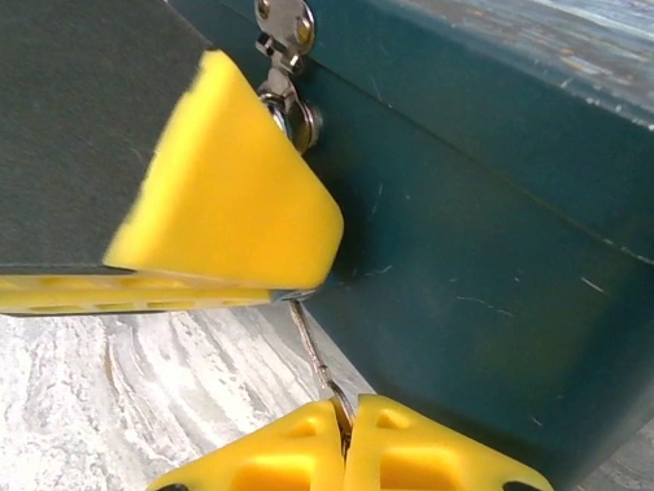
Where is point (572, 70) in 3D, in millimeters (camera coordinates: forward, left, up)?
(61, -30, 21)

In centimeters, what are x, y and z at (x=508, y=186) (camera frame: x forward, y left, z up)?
(7.1, -2.6, 0.8)

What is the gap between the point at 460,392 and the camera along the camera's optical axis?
0.092 m

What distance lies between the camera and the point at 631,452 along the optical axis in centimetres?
14.2

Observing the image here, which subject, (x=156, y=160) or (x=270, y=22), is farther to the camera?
(x=270, y=22)

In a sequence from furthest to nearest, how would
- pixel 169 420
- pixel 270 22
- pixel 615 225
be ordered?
pixel 169 420 → pixel 270 22 → pixel 615 225

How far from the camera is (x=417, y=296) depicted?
3.73 inches

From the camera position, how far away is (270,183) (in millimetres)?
83

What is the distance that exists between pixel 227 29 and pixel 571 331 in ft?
0.340

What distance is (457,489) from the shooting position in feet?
0.218

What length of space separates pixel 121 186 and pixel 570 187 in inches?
2.33

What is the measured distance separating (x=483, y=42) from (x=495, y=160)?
0.052 ft

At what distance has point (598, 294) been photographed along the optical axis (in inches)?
2.58

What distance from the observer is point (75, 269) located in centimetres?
6.8

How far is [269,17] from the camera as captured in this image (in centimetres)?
10.1

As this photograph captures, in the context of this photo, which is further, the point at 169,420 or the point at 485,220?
the point at 169,420

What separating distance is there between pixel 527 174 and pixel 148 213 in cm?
5.2
